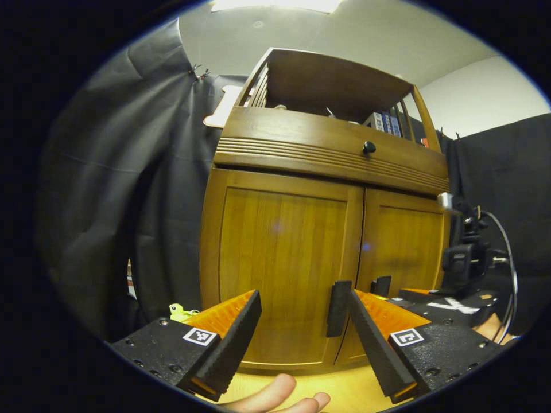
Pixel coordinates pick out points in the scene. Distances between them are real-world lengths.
(1) What's the length of the vector from the spot at (x=214, y=161) to the spot at (x=451, y=164)?
Solution: approximately 53.4 inches
(2) Give me the range from the camera to the spot at (x=214, y=161).
Solution: approximately 11.0 inches
(3) What's the 3D distance the spot at (x=298, y=73) to the spot at (x=337, y=106)?
Solution: approximately 9.9 inches
(4) The spot at (x=451, y=164) is further than the spot at (x=346, y=253) by how much?
Solution: approximately 19.1 inches
(5) I need to know which is nearer the camera, the spot at (x=298, y=73) or the spot at (x=337, y=106).
Solution: the spot at (x=298, y=73)
(6) Checking: how far is the spot at (x=179, y=194) from the spot at (x=411, y=283)?
Solution: approximately 31.8 inches
